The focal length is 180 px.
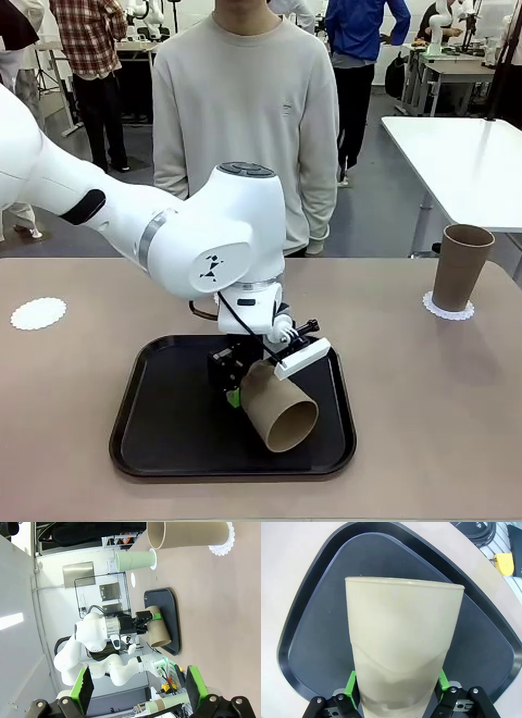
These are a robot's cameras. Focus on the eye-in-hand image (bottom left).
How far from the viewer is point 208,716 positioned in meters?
0.08

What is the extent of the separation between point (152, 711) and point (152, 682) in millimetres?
4067

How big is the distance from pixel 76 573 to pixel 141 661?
12.402 ft

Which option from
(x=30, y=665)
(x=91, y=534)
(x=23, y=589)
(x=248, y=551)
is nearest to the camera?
(x=248, y=551)

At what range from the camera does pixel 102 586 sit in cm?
446.9

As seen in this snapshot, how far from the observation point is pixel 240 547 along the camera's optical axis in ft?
0.92

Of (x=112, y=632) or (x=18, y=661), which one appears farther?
(x=18, y=661)

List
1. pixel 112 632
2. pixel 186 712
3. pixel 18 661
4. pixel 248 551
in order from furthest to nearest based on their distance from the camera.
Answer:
pixel 18 661
pixel 186 712
pixel 112 632
pixel 248 551

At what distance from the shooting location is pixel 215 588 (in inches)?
15.26

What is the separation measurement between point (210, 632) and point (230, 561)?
199 millimetres

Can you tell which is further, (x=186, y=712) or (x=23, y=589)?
(x=23, y=589)

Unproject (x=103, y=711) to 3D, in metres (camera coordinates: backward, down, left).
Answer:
(-5.072, 2.907, 0.863)

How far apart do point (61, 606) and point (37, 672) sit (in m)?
1.79

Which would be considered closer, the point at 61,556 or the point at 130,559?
the point at 130,559

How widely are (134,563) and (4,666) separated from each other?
2564 millimetres

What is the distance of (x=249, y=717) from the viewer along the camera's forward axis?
0.07m

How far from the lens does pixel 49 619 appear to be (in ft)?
14.21

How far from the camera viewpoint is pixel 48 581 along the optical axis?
4.24 m

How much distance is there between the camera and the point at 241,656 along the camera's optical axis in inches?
13.12

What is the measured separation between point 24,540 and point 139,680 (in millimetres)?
5063

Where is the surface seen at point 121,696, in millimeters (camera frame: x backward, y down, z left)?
(-5139, 2386, 291)

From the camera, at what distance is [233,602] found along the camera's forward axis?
13.21 inches

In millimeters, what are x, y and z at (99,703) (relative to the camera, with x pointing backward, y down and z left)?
(-5033, 2602, 979)
